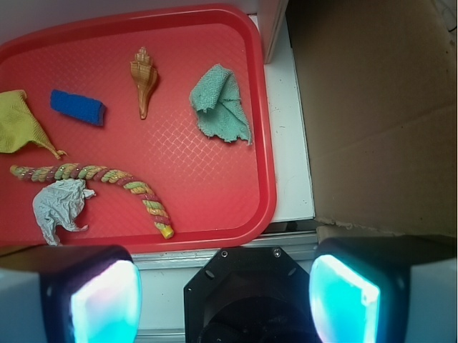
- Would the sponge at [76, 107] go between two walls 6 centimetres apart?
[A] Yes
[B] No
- A
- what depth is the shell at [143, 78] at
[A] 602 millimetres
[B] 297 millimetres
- B
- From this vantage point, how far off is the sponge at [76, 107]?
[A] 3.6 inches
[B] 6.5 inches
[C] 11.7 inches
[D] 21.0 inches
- C
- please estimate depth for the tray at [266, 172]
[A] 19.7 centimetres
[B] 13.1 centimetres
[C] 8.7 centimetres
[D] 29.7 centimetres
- D
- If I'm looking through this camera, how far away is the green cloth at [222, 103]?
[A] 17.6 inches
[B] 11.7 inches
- B
